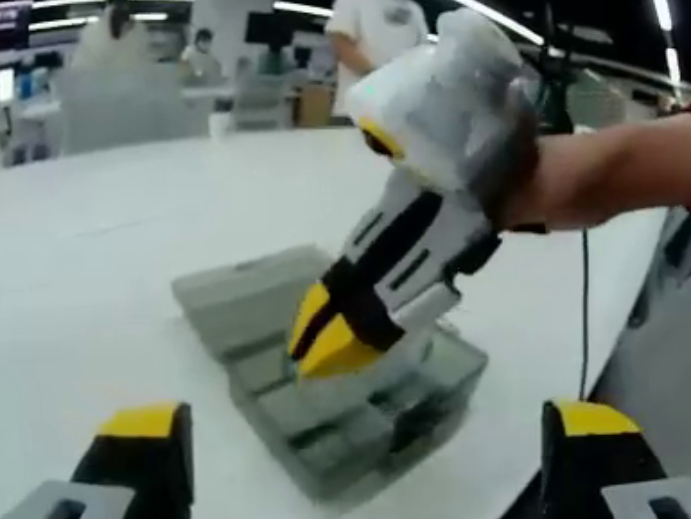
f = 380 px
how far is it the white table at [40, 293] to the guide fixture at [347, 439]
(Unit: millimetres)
385 millimetres
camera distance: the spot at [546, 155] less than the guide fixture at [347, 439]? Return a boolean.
true
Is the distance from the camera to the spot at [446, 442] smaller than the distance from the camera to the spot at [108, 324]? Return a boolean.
true
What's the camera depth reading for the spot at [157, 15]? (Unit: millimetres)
3995 millimetres
